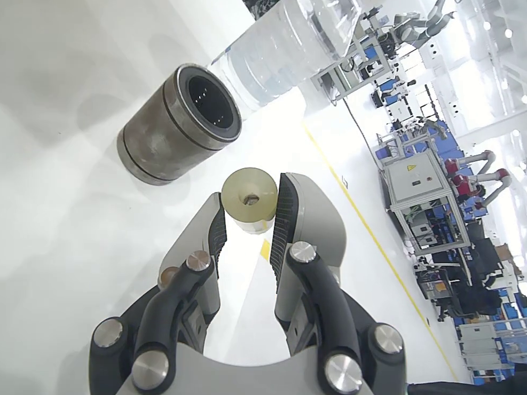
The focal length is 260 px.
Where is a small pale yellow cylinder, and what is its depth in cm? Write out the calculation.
Location: (248, 191)
Edges: (221, 200), (277, 200)
Size in the image = 277 − 221 = 56 px
True size ≈ 2.5 cm
Distance = focal length × true size / size in the image = 260 × 2.5 / 56 = 11.6 cm
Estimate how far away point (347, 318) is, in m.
0.068
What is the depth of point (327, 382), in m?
0.057
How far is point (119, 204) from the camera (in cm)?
15.9
